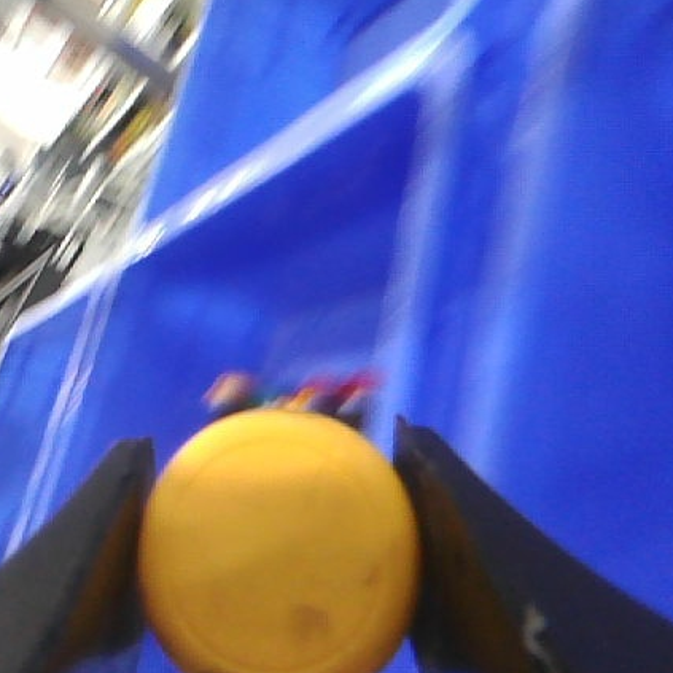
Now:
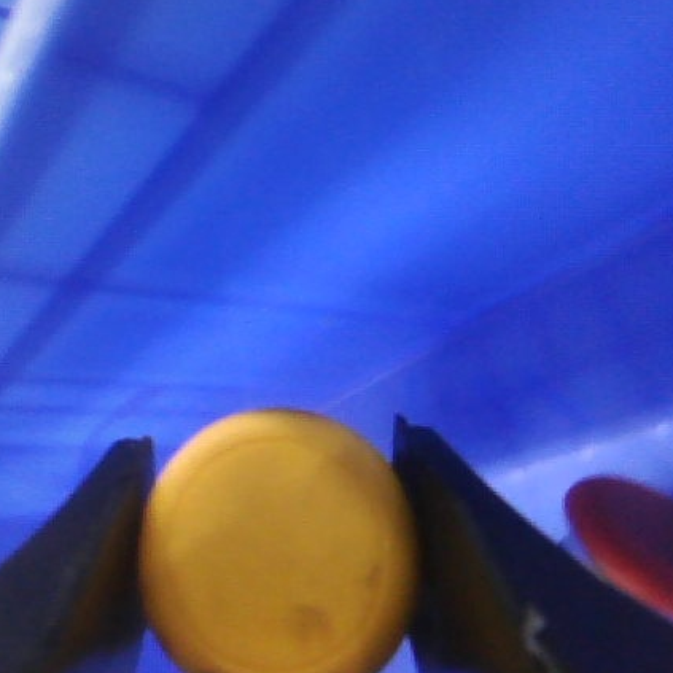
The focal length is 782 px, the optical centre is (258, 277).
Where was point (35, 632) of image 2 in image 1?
on the gripper
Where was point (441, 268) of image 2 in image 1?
out of view
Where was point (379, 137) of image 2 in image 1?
out of view
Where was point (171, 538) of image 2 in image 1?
moved
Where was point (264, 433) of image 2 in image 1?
moved
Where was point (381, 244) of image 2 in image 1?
out of view
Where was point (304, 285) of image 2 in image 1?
out of view
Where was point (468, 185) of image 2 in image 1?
out of view
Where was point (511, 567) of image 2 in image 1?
on the gripper
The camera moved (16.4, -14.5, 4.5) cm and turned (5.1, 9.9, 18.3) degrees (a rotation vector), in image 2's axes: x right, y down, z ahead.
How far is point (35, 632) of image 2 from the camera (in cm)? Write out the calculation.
Match in image 1: it moves with the camera, so can't triangulate
Estimated depth ~ 6.8 cm
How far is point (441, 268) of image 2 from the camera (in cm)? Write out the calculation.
Match in image 1: out of view, so can't triangulate
Estimated depth ~ 20.8 cm
